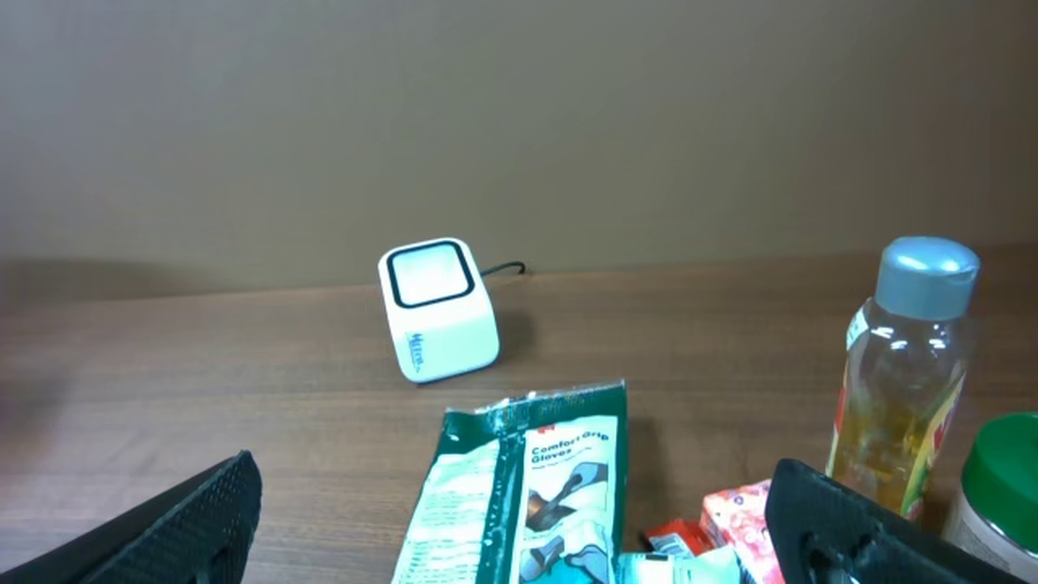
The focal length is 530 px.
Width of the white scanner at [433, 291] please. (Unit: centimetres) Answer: 8.8 cm
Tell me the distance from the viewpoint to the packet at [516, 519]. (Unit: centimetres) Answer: 28.7 cm
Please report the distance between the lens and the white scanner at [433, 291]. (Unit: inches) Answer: 18.5 in
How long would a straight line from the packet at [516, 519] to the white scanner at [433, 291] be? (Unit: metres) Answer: 0.232 m
